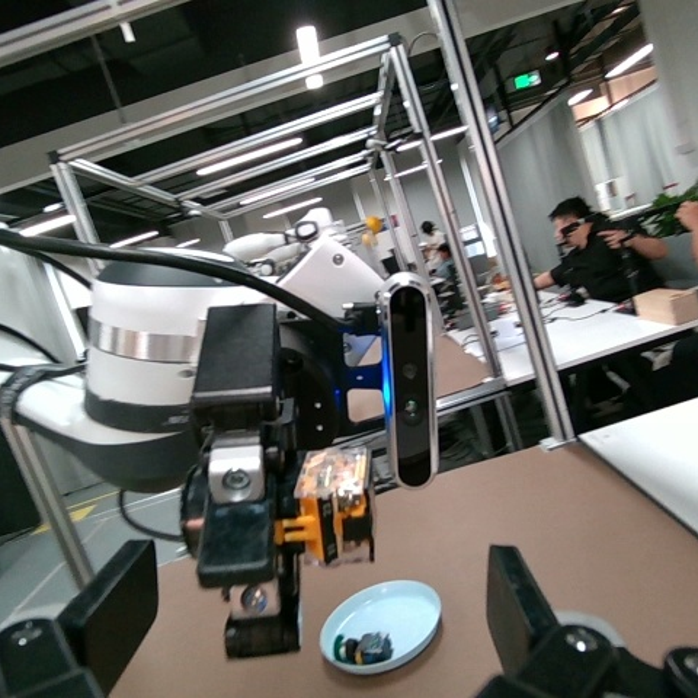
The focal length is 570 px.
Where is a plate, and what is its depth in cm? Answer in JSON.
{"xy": [400, 610], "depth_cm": 85.6}
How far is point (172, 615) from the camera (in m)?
1.071
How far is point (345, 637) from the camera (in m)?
0.824
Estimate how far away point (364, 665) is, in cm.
74.9
